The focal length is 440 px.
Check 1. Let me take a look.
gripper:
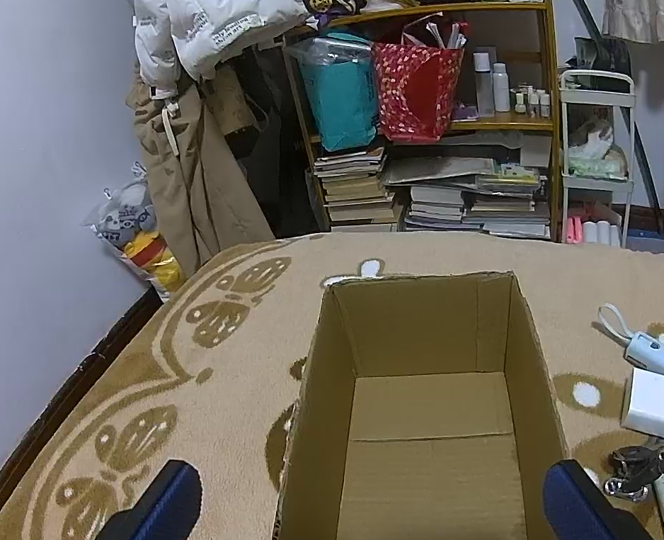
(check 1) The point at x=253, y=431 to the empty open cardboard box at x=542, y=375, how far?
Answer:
In the real scene, the point at x=253, y=431 and the empty open cardboard box at x=542, y=375 are separated by 258 millimeters, point to point.
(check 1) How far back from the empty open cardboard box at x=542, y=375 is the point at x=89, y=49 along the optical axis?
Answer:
The depth gap between the empty open cardboard box at x=542, y=375 and the farther point at x=89, y=49 is 894 millimeters.
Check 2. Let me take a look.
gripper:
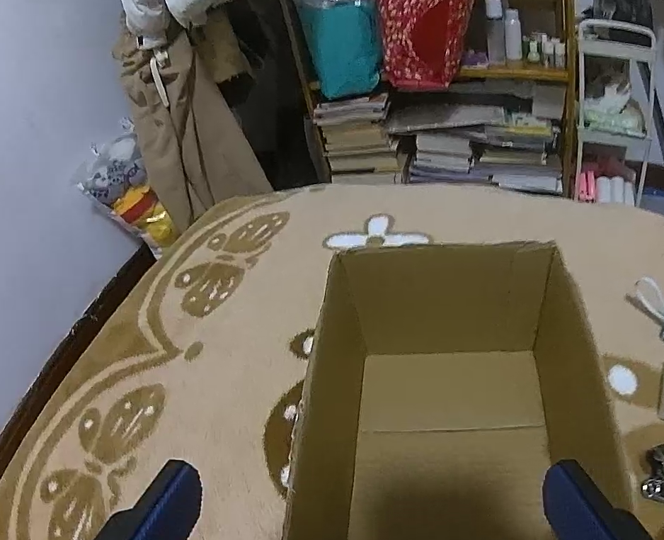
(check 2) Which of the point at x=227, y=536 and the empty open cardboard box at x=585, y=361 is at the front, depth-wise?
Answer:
Between the point at x=227, y=536 and the empty open cardboard box at x=585, y=361, the one that comes first in depth is the empty open cardboard box at x=585, y=361.
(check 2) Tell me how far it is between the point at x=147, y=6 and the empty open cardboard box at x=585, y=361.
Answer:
The direct distance between the point at x=147, y=6 and the empty open cardboard box at x=585, y=361 works out to 1049 millimeters.
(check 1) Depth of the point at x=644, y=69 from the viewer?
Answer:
The camera's distance to the point at x=644, y=69 comes out to 978 millimeters.
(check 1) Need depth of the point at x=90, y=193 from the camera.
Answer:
As far as I can tell, the point at x=90, y=193 is 1188 millimeters from the camera.
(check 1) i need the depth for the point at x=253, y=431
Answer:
The camera is separated from the point at x=253, y=431 by 371 millimeters.
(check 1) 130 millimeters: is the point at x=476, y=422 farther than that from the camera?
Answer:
Yes.
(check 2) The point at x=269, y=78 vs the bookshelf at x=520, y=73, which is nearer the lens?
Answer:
Between the point at x=269, y=78 and the bookshelf at x=520, y=73, the one closer to the camera is the bookshelf at x=520, y=73.
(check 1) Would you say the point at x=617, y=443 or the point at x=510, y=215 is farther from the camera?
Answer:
Between the point at x=617, y=443 and the point at x=510, y=215, the greater distance from the camera belongs to the point at x=510, y=215.
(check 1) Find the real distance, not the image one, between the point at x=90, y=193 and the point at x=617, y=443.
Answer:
The Euclidean distance from the point at x=90, y=193 to the point at x=617, y=443 measures 1390 millimeters.
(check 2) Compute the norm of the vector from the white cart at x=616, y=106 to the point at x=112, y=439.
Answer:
The real-world distance between the white cart at x=616, y=106 and the point at x=112, y=439 is approximately 1190 millimeters.
